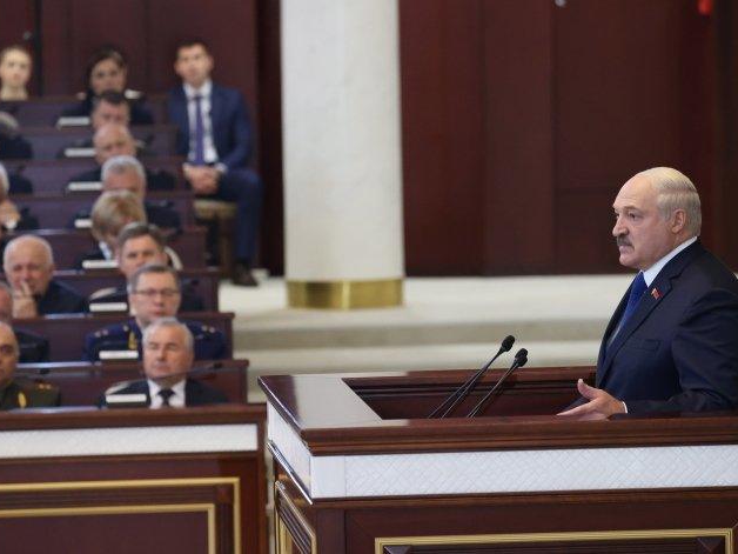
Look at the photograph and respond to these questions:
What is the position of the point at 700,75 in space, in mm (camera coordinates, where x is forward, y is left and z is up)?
(22461, -2181, 1320)

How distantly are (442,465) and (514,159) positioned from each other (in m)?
17.2

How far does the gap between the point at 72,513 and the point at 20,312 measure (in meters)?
5.04

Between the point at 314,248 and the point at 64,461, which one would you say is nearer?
the point at 64,461

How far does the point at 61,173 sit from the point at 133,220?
11.4 ft

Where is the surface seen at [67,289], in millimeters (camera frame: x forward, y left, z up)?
(14497, 1277, -55)

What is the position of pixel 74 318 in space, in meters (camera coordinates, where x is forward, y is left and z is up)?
(13.32, 1.15, -0.16)

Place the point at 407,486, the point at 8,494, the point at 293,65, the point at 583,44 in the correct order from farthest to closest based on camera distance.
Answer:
1. the point at 583,44
2. the point at 293,65
3. the point at 8,494
4. the point at 407,486

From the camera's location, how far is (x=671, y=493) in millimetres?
5643

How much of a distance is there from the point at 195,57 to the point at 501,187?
2708 millimetres

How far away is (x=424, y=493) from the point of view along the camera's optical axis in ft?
18.4

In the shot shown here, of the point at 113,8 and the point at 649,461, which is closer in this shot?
the point at 649,461

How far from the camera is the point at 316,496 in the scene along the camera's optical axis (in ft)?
18.1

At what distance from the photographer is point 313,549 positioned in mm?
5606

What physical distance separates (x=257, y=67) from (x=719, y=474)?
727 inches

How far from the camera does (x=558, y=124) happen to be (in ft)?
74.0

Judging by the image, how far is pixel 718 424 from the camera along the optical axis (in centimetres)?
564

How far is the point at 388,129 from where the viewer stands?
1802 centimetres

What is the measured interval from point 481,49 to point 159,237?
8.45 meters

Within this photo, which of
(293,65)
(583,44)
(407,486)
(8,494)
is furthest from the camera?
(583,44)

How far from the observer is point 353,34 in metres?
17.8

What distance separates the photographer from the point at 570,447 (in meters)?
5.61
